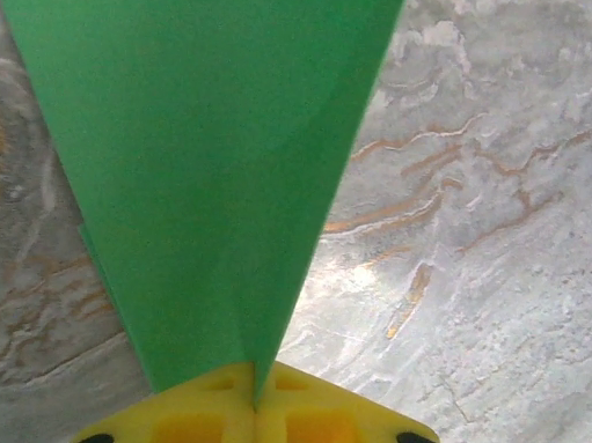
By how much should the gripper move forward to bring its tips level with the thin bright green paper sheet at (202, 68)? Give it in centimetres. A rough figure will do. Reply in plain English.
The thin bright green paper sheet at (202, 68) lies ahead of the gripper tips, along the gripper axis, by 3 centimeters.
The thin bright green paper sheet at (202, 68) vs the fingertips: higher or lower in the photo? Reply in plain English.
In the photo, the thin bright green paper sheet at (202, 68) appears higher than the fingertips.
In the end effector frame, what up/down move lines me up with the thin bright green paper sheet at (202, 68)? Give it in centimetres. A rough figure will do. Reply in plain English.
Looking through the wrist camera, the vertical separation between the gripper's forward line and the thin bright green paper sheet at (202, 68) is 6 centimeters up.
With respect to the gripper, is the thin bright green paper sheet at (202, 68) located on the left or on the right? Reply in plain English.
From the hand's current position, the thin bright green paper sheet at (202, 68) is to the left.
